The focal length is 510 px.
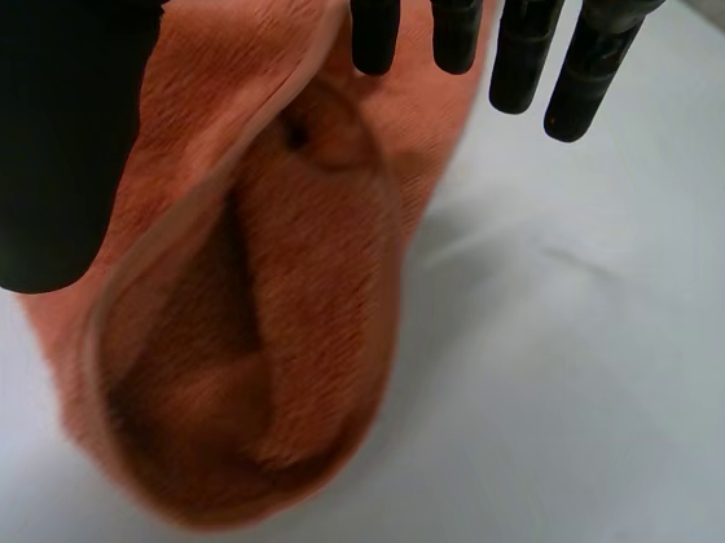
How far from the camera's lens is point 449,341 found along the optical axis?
20.0 centimetres

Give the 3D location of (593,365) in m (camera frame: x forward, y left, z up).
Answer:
(0.216, -0.097, -0.039)

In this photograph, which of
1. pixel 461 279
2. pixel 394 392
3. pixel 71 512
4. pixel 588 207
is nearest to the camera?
pixel 71 512

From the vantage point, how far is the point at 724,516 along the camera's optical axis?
0.194 metres

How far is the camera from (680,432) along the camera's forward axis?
0.210m

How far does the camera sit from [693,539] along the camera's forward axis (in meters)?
0.184

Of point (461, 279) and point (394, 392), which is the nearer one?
point (394, 392)

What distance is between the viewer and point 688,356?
0.779 feet

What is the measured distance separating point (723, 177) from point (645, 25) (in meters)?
0.225

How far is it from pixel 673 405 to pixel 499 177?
0.431 ft

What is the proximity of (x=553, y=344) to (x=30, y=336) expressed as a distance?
0.193 meters

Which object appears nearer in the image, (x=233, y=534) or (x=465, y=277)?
(x=233, y=534)

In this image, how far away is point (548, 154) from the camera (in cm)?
29.4

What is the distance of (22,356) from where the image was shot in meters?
0.152

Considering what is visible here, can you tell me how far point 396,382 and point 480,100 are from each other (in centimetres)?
19.7

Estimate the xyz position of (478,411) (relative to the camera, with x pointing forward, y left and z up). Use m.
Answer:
(0.186, -0.042, -0.051)

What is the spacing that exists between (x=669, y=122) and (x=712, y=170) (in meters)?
0.048

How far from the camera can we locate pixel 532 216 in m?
0.258

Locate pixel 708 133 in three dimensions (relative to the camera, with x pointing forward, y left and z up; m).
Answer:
(0.386, -0.264, 0.105)

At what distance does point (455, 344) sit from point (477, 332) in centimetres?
1.3

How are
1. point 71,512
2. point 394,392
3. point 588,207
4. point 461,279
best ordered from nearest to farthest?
1. point 71,512
2. point 394,392
3. point 461,279
4. point 588,207

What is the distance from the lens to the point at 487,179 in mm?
264

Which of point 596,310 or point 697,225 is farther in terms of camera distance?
point 697,225
